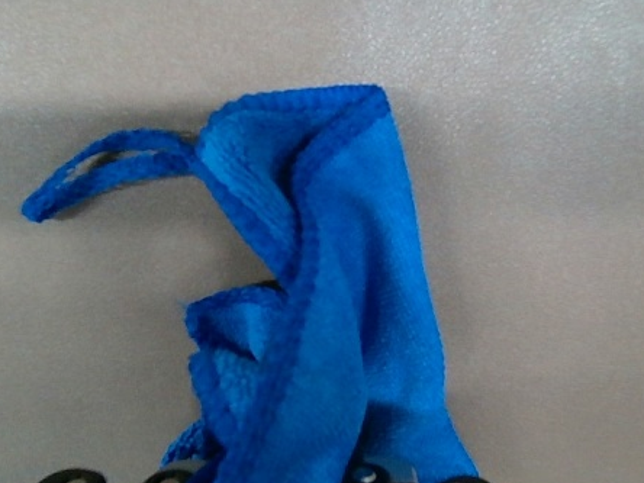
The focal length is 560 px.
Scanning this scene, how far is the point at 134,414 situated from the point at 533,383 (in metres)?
0.11

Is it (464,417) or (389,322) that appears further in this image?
(464,417)

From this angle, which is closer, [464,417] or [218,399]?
[218,399]

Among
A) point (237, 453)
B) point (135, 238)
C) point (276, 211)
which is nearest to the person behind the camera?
point (237, 453)

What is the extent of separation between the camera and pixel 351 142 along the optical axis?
0.423 ft

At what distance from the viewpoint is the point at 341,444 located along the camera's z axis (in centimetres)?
11.4

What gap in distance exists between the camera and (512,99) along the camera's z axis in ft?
0.45

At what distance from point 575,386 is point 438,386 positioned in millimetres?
45

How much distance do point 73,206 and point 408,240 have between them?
0.283 ft

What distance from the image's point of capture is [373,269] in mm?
132

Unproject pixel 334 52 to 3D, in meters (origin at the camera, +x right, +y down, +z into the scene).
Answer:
(0.003, -0.046, 0.136)

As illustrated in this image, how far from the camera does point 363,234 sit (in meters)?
0.13

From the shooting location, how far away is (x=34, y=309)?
0.505 feet

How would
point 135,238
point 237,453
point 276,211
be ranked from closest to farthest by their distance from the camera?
point 237,453 < point 276,211 < point 135,238

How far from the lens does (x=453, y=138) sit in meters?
0.14

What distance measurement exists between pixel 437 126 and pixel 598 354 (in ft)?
0.26

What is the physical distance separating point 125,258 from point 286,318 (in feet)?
0.19

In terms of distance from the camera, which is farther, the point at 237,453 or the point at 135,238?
the point at 135,238

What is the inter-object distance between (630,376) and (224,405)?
112mm

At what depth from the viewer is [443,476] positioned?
0.14 meters

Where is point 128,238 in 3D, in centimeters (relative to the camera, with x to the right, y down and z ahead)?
(-5.1, -0.1, 14.8)

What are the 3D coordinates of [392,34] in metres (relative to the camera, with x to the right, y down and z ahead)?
(0.017, -0.050, 0.134)

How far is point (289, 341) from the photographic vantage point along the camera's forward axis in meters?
0.11
